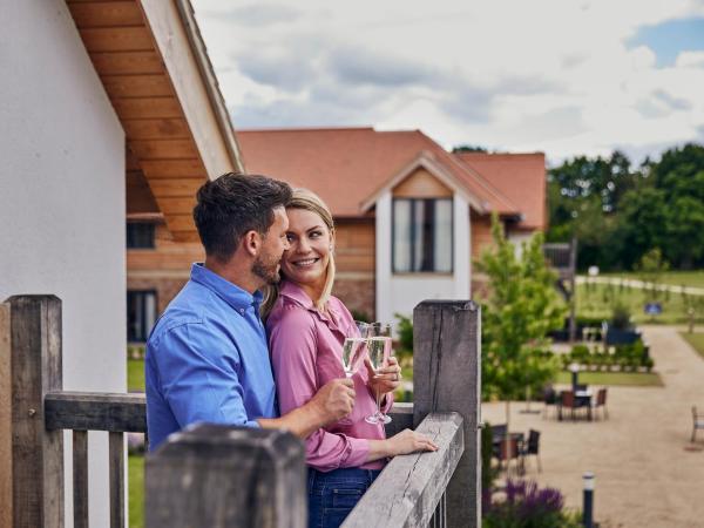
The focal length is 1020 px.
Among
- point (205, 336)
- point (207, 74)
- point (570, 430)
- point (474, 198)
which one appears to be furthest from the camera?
point (474, 198)

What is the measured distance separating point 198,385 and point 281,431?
123 cm

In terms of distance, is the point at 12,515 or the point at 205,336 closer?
the point at 205,336

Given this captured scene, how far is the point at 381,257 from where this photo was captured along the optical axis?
34.1 m

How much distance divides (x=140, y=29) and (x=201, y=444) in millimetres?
4183

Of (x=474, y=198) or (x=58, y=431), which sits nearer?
(x=58, y=431)

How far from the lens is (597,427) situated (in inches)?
853

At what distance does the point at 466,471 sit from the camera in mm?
3848

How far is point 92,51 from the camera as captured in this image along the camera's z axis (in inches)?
215

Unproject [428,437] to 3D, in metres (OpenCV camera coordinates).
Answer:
(0.25, 0.56, 3.29)

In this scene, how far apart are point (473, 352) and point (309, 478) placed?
81cm

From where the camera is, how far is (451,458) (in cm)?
339

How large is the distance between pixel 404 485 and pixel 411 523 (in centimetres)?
21

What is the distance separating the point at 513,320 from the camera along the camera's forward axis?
20672 mm

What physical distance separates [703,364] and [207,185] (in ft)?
102

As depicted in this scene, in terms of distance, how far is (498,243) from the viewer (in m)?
23.0

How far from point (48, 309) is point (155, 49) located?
206 centimetres

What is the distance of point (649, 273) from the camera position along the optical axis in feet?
185

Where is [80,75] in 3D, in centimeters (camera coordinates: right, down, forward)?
(-146, -101, 548)

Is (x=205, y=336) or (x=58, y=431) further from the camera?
(x=58, y=431)

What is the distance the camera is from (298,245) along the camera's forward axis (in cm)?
329

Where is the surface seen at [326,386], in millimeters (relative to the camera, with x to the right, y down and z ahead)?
(-72, 349, 2900)

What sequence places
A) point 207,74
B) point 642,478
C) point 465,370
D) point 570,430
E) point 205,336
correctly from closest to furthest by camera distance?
1. point 205,336
2. point 465,370
3. point 207,74
4. point 642,478
5. point 570,430
